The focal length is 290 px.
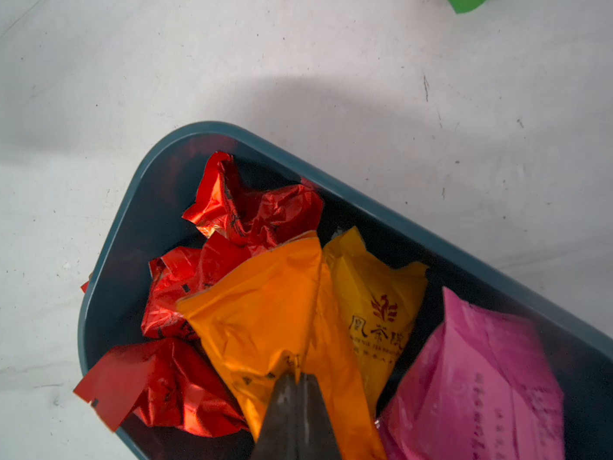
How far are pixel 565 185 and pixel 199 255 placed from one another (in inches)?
7.67

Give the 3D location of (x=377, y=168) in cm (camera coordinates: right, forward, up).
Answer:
(4.2, 17.5, 3.4)

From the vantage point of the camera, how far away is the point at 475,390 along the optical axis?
0.355ft

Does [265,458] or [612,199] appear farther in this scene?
[612,199]

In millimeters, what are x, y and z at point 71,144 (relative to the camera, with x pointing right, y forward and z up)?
(-205, 247, 69)

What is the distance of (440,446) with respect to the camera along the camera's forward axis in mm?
104

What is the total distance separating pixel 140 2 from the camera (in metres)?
0.224

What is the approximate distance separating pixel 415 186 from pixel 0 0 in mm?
420

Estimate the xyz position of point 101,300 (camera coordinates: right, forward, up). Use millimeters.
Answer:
(-115, 160, -36)

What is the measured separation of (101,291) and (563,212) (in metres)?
0.246

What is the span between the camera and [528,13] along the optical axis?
15.4 cm

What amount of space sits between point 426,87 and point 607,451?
0.174m

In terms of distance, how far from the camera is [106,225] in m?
0.236

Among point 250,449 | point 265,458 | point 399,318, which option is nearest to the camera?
point 265,458

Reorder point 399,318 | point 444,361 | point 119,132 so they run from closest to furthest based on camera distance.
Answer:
point 444,361 < point 399,318 < point 119,132

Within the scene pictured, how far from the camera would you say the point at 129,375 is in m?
0.143

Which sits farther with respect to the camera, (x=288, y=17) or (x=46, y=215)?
(x=46, y=215)

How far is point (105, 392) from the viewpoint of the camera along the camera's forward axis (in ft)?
0.455

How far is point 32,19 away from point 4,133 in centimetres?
10.3

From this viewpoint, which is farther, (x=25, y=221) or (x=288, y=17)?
(x=25, y=221)

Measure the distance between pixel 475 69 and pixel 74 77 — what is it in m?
0.308

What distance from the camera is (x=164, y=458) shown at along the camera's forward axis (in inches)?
6.15

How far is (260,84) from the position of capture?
0.640 ft
